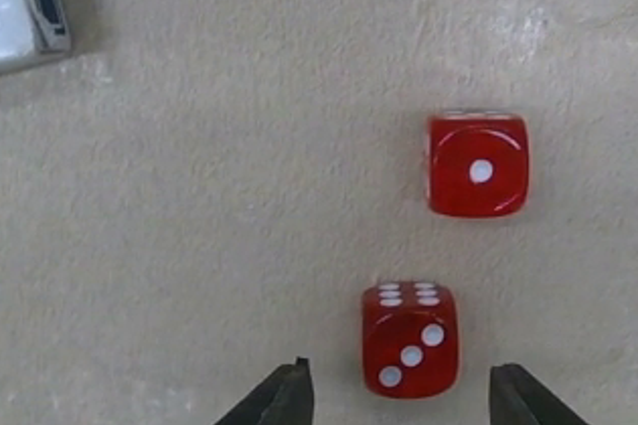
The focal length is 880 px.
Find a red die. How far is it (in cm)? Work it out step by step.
Pixel: (408, 310)
Opposite edges: (408, 283), (412, 397)
Span in the image = √((412 - 408)² + (397 - 283)²) = 114 px
Actual span ≈ 2.0 cm
Depth = focal length × actual span / span in the image = 880 × 2.0 / 114 = 15.4 cm
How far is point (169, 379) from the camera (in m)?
0.173
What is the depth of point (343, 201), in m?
0.170
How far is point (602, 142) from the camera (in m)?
0.171
